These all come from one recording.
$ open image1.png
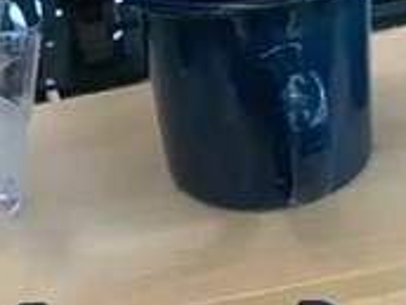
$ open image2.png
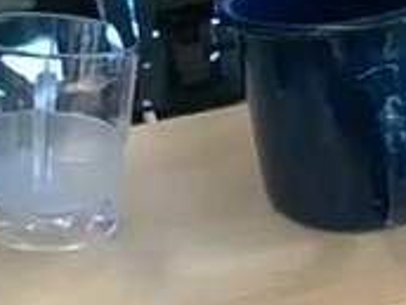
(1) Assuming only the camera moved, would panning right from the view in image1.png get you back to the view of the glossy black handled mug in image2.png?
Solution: no
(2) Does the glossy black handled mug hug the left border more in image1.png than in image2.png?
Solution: yes
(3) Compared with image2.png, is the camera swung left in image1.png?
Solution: no
